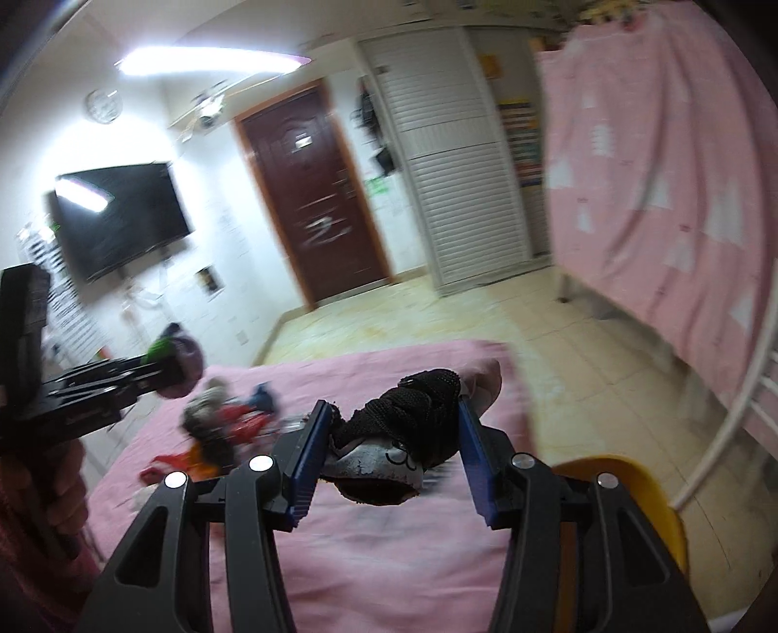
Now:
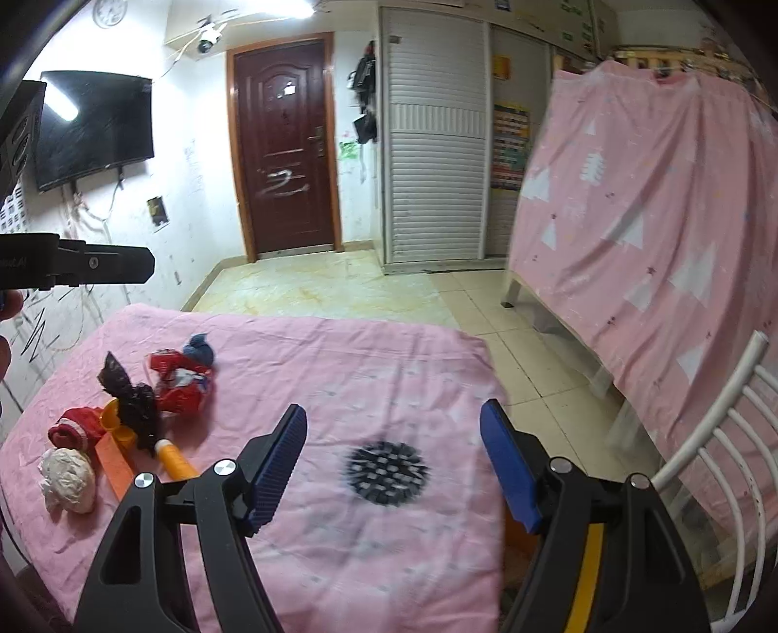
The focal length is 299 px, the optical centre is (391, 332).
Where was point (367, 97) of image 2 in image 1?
[379, 131]
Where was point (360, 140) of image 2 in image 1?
[386, 173]
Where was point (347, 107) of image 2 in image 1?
[362, 145]
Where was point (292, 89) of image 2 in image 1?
[305, 140]
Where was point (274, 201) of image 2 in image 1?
[319, 249]
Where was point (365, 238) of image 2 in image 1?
[416, 266]
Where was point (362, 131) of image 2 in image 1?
[384, 164]
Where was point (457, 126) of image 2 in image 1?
[469, 137]
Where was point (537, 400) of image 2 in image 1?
[606, 389]
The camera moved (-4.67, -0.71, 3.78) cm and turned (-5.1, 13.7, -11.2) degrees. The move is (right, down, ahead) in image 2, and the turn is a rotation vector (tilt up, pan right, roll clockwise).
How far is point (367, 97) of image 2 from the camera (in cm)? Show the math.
In image 1: (379, 131)
Lens distortion: too large to triangulate
Estimated depth ≈ 153.3 cm
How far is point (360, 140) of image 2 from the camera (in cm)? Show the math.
In image 1: (386, 173)
Lens distortion: too large to triangulate
Estimated depth ≈ 169.3 cm
